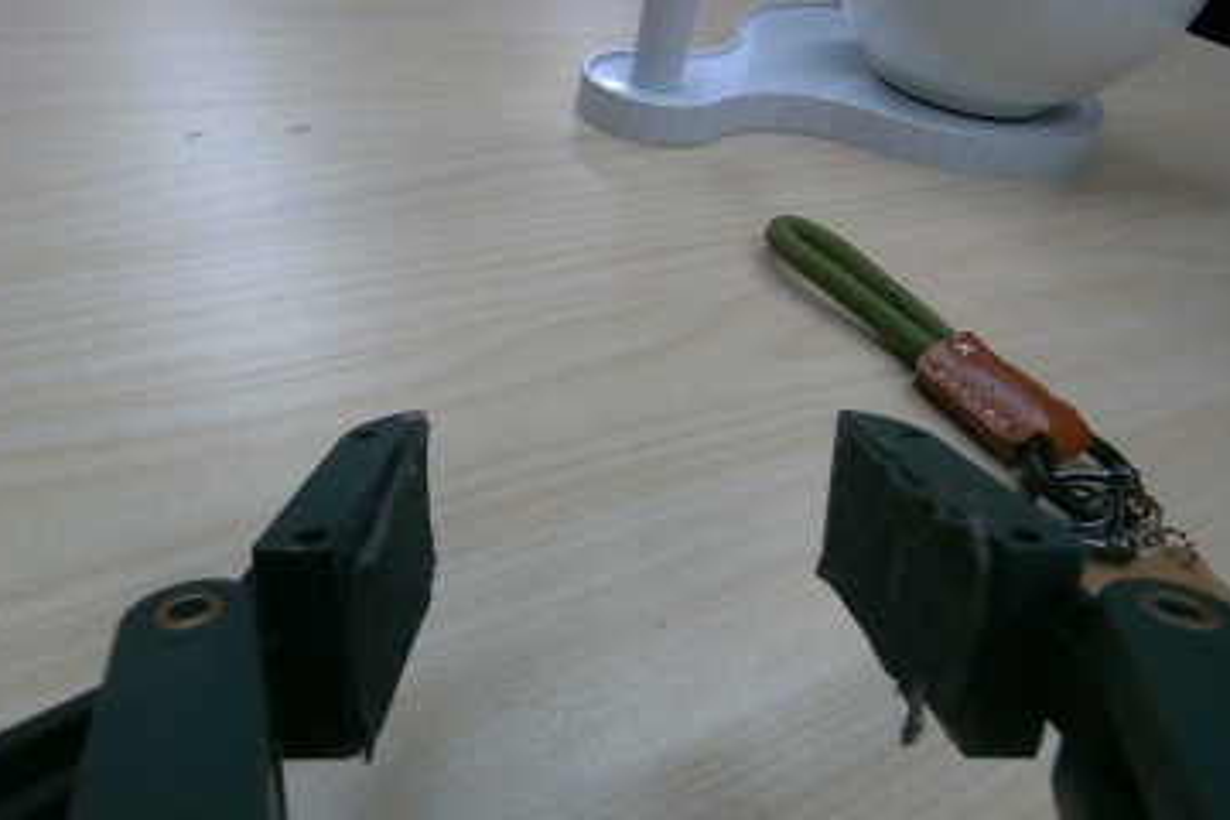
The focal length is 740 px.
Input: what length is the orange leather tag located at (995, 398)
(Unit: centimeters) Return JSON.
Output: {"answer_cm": 3.9}
